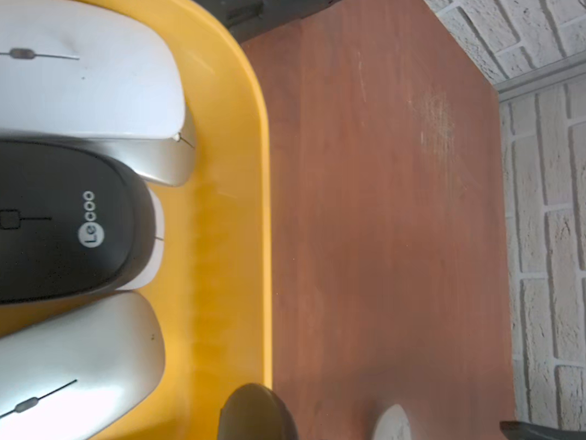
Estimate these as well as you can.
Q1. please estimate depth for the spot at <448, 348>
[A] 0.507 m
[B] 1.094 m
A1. [A]

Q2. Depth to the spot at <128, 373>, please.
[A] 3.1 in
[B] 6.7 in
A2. [B]

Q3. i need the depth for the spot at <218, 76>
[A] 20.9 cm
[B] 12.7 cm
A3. [A]

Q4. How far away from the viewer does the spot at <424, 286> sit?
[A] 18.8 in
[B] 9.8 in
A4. [A]

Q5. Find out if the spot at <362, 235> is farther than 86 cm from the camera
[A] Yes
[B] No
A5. [B]

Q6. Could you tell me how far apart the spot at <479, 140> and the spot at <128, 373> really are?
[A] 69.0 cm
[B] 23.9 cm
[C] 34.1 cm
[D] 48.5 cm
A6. [A]

